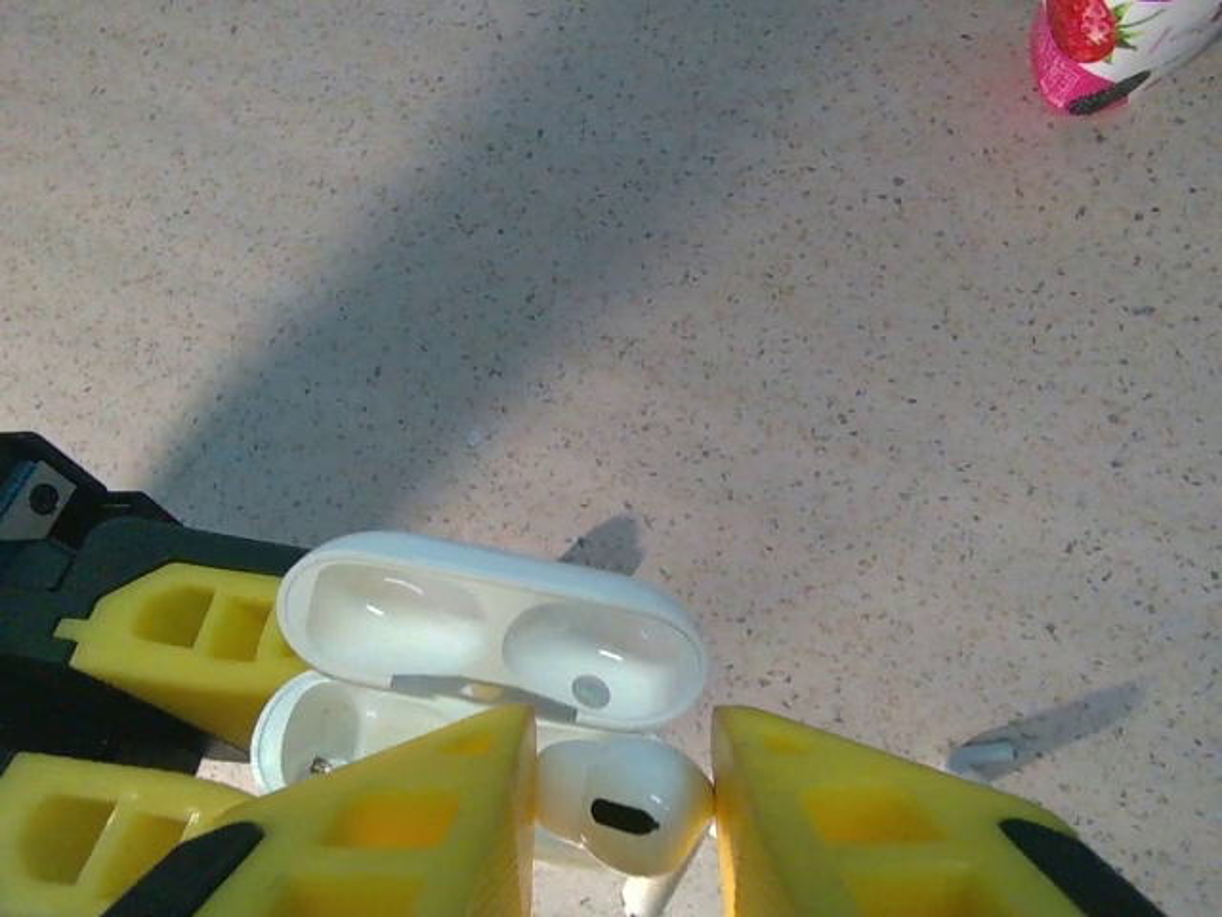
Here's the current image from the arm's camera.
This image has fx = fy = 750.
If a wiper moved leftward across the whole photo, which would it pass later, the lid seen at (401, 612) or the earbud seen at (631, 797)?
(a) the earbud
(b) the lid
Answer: b
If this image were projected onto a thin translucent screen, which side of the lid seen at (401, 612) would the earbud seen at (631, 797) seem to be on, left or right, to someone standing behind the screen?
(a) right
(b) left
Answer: b
